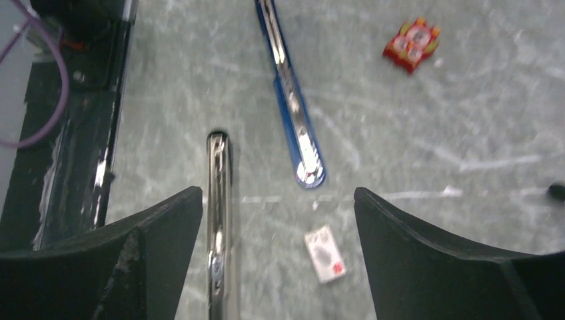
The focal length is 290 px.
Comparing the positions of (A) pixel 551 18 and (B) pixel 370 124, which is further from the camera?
(A) pixel 551 18

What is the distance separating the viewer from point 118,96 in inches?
15.56

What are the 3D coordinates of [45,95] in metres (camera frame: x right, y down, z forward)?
(-0.332, -0.086, 0.392)

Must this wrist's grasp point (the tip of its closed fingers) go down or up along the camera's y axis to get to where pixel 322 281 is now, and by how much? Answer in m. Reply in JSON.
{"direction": "down", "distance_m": 0.112}

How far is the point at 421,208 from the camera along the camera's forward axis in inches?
13.42

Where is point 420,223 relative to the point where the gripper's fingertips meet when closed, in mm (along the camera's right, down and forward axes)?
(50, 3, -54)

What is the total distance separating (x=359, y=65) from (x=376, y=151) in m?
0.12

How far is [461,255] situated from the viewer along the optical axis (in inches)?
2.53

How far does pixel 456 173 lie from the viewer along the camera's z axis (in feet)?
1.15

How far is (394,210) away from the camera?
0.358 ft

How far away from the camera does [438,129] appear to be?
1.205ft

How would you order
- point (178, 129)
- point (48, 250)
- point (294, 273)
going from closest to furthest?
point (48, 250), point (294, 273), point (178, 129)

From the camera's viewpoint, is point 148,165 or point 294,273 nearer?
point 294,273

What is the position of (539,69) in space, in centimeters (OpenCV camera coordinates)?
(33.9, -12.0, 38.5)

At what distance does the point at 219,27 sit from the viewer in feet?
1.38

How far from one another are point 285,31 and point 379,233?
0.37 metres

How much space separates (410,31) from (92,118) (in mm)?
443

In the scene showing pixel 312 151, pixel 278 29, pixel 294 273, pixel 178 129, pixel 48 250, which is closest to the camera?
pixel 48 250

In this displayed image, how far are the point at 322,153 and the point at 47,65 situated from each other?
40.7 centimetres

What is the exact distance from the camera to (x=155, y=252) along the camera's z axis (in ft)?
0.33

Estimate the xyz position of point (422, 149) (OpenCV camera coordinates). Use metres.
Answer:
(0.169, -0.011, 0.360)

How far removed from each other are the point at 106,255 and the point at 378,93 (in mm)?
370

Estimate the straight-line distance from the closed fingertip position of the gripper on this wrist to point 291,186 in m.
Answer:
0.20

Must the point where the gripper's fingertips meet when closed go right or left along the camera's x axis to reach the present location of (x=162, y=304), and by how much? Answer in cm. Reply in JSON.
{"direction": "left", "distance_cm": 4.0}

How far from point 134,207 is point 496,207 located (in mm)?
435

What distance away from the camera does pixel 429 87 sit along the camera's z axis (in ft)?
1.26

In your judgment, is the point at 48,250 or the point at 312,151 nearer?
the point at 48,250
